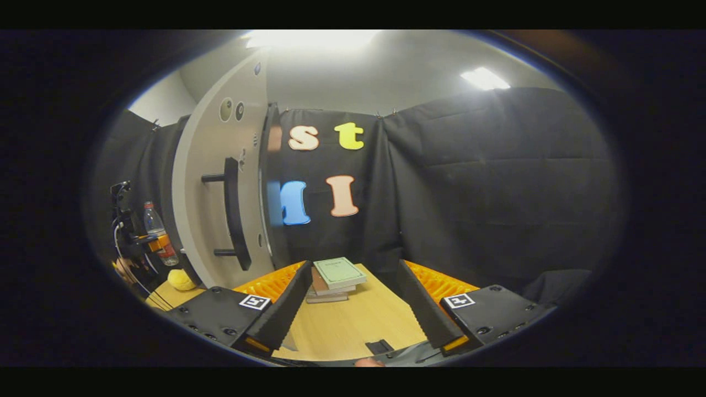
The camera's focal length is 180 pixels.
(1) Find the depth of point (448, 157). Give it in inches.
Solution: Depth: 30.3 inches.
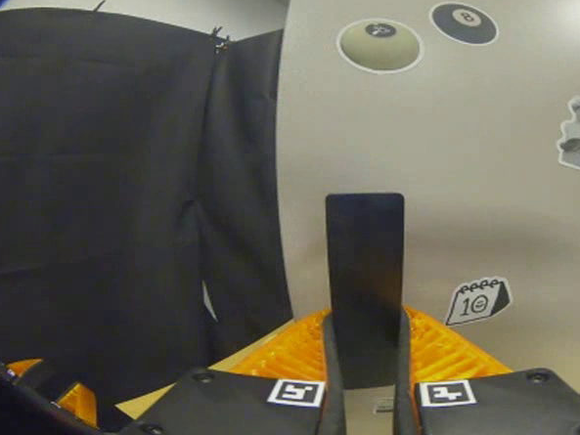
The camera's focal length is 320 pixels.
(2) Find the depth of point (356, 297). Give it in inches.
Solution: Depth: 4.9 inches.
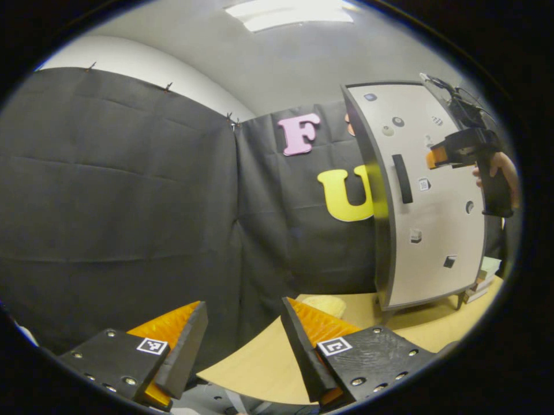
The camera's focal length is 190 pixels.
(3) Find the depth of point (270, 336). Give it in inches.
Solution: Depth: 21.5 inches.
